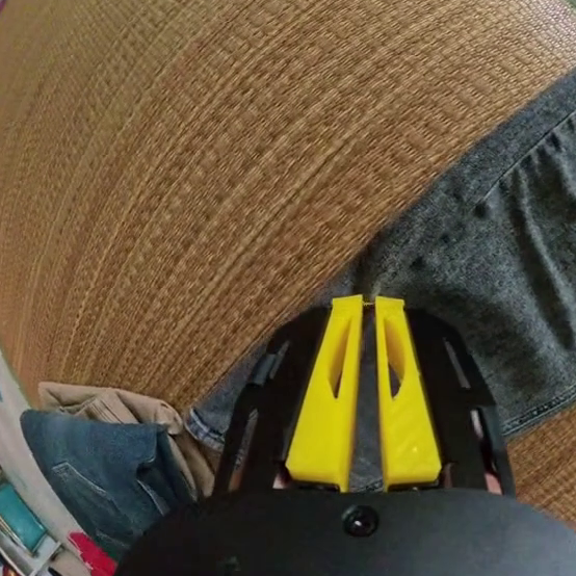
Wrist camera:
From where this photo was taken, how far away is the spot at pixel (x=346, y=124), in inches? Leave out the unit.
9.9
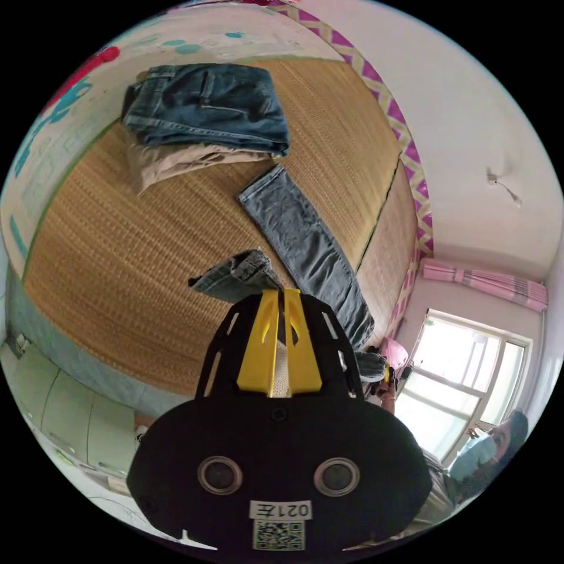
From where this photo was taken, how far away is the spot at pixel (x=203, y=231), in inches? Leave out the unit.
15.7
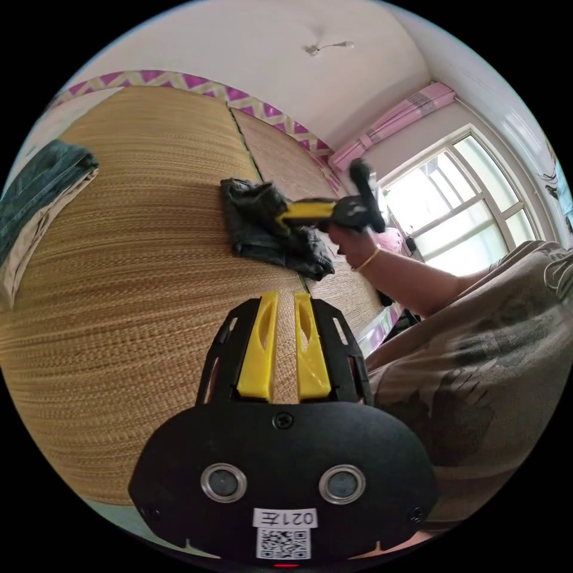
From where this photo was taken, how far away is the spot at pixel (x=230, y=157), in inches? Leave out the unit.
22.9
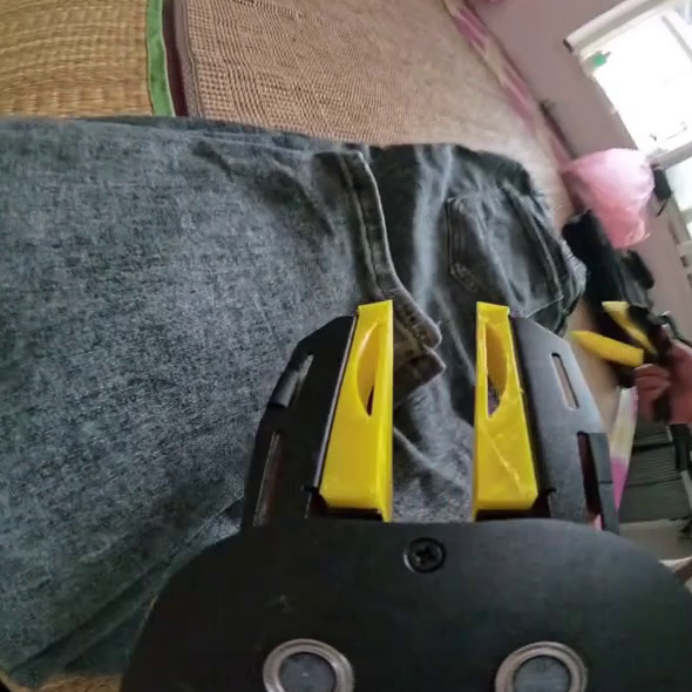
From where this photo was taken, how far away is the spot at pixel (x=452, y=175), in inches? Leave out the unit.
13.9
